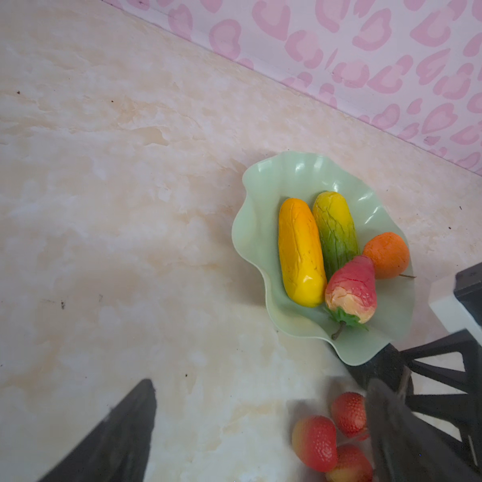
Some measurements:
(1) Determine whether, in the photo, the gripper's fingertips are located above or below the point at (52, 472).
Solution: above
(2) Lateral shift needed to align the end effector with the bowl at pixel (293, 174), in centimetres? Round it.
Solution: right by 5 cm
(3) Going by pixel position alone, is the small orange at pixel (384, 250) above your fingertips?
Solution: yes
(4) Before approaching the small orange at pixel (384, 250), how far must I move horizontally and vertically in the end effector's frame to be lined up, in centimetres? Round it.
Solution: right by 14 cm, then down by 6 cm
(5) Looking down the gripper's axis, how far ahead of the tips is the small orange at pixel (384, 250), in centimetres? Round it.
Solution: about 20 cm
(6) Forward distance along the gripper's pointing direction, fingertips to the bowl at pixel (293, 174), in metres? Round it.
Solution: about 0.27 m
